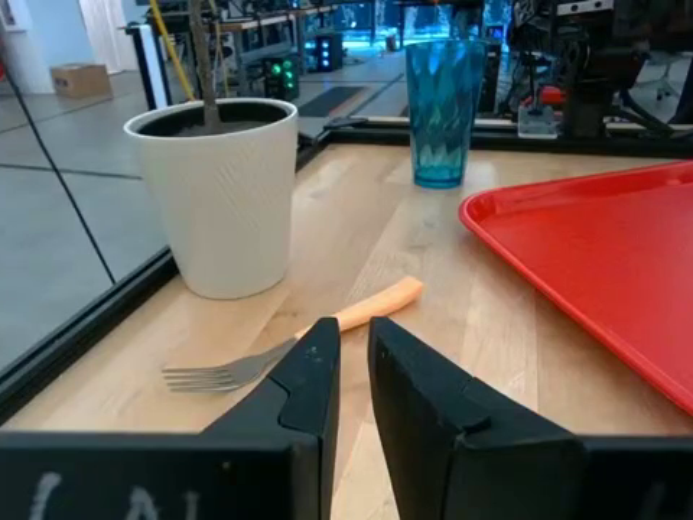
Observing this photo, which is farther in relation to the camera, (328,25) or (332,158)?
(328,25)

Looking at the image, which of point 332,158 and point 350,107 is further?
point 350,107

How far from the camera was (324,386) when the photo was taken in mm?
72

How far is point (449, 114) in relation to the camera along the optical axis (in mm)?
529

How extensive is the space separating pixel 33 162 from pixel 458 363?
404.1cm

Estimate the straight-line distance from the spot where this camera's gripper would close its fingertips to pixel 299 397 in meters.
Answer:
0.043

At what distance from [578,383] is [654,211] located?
11.85 inches

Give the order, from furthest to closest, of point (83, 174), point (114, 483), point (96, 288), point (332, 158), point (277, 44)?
point (277, 44), point (83, 174), point (96, 288), point (332, 158), point (114, 483)

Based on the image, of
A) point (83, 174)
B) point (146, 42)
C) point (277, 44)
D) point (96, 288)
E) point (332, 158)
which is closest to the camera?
point (332, 158)

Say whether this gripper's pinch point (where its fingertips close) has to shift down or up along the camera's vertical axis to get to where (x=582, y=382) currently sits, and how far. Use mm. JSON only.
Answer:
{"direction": "down", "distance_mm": 54}

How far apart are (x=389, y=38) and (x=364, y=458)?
21.724 ft

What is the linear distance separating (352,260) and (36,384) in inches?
10.50

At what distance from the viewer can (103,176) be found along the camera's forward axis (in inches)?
122.74

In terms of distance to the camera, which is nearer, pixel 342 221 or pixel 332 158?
pixel 342 221

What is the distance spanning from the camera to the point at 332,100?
184.34 inches

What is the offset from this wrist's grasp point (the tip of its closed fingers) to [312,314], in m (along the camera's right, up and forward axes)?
(-0.028, -0.022, 0.252)

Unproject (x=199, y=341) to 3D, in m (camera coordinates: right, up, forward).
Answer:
(-0.108, -0.060, 0.336)

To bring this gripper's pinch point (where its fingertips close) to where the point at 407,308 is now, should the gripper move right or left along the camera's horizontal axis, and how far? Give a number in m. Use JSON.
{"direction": "right", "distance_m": 0.045}

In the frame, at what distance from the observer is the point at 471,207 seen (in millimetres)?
486

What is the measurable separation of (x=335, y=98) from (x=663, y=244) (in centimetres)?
453.7

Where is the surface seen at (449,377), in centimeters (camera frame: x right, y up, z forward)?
(1.6, -1.9, 7.5)

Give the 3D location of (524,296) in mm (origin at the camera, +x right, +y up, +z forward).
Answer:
(138, -29, 375)

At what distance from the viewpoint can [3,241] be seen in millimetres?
2348

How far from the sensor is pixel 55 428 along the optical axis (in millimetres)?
265

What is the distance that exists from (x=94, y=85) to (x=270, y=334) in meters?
5.899

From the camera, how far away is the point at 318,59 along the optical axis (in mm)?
5875

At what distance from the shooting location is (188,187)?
308 mm
